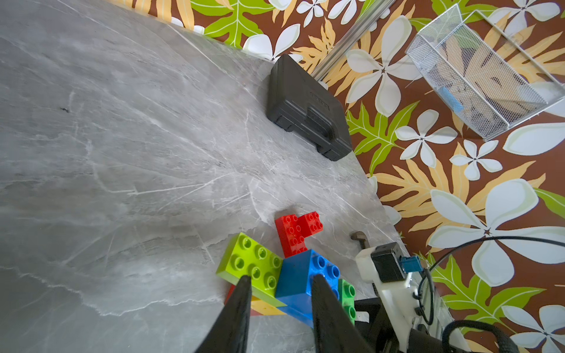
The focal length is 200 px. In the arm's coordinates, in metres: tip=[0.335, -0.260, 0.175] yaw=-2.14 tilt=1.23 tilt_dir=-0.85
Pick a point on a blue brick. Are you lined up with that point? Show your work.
Blue brick: pixel (305, 265)
Where the gripper would land if lowered vertically: (180, 315)
Offset right in the image ~ 0.047 m
Offset up in the image ~ 0.024 m
Image right, in the arm's axes = (cos(yaw), sin(yaw)) = (cos(-2.14), sin(-2.14)) = (-0.539, -0.842)
Image up, in the arm's axes = (-sin(yaw), cos(yaw)) = (0.842, -0.539)
Move = offset right * image right + offset up * image up = 0.047 * (-0.539, -0.842) + 0.024 * (0.842, -0.539) = (-0.005, -0.053) m
Target = tip + move = (0.335, -0.260) + (-0.005, -0.053) = (0.330, -0.313) m
Length of the move = sqrt((-0.005)**2 + (-0.053)**2) = 0.053 m
Lined up (within 0.02 m)? 0.053 >= 0.02, so no
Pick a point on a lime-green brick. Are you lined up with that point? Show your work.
Lime-green brick: pixel (248, 259)
Where the gripper would land if lowered vertically: (180, 315)
Offset right in the image ~ 0.016 m
Offset up in the image ~ 0.030 m
Image right, in the arm's axes = (cos(yaw), sin(yaw)) = (cos(-2.14), sin(-2.14)) = (-0.539, -0.842)
Image up, in the arm's axes = (-sin(yaw), cos(yaw)) = (0.842, -0.539)
Move = offset right * image right + offset up * image up = 0.016 * (-0.539, -0.842) + 0.030 * (0.842, -0.539) = (0.017, -0.030) m
Target = tip + move = (0.335, -0.260) + (0.017, -0.030) = (0.352, -0.290) m
Length of the move = sqrt(0.017**2 + (-0.030)**2) = 0.034 m
Lined up (within 0.02 m)? 0.034 >= 0.02, so no
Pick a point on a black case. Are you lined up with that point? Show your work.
Black case: pixel (305, 109)
Where the gripper would land if lowered vertically: (180, 315)
Offset right in the image ~ 0.130 m
Offset up in the image ~ 0.343 m
Image right, in the arm's axes = (cos(yaw), sin(yaw)) = (cos(-2.14), sin(-2.14)) = (-0.539, -0.842)
Image up, in the arm's axes = (-sin(yaw), cos(yaw)) = (0.842, -0.539)
Move = offset right * image right + offset up * image up = 0.130 * (-0.539, -0.842) + 0.343 * (0.842, -0.539) = (0.219, -0.294) m
Target = tip + move = (0.335, -0.260) + (0.219, -0.294) = (0.554, -0.554) m
Length of the move = sqrt(0.219**2 + (-0.294)**2) = 0.367 m
Lined up (within 0.02 m)? 0.367 >= 0.02, so no
